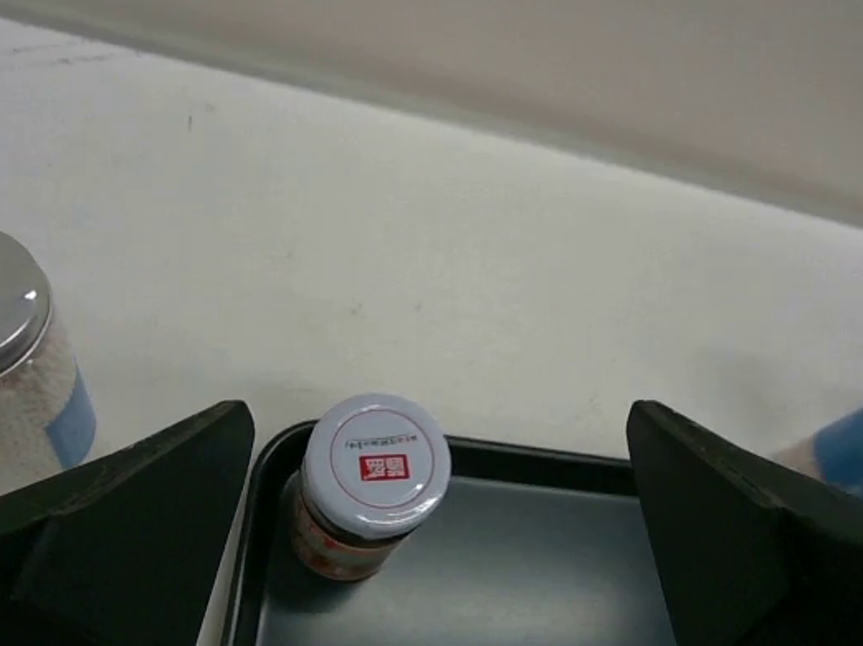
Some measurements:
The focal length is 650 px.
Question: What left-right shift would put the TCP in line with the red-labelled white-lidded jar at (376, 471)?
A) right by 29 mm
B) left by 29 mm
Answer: B)

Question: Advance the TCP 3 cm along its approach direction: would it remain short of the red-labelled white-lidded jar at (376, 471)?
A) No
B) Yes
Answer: B)

